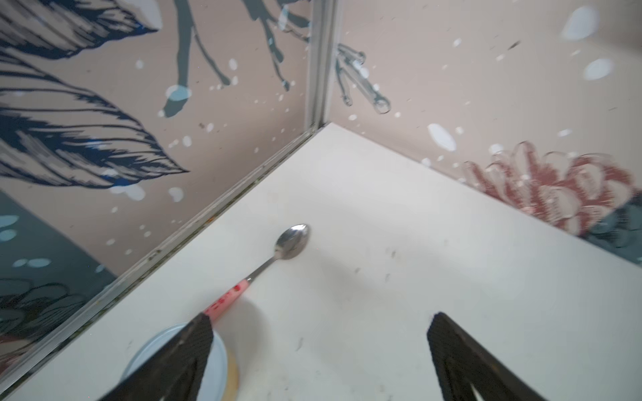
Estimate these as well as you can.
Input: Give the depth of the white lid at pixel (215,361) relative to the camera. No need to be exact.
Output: 7 inches
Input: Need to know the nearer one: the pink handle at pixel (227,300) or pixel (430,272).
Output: The pink handle at pixel (227,300)
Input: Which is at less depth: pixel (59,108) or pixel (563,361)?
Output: Pixel (59,108)
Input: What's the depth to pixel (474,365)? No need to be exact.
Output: 3 inches
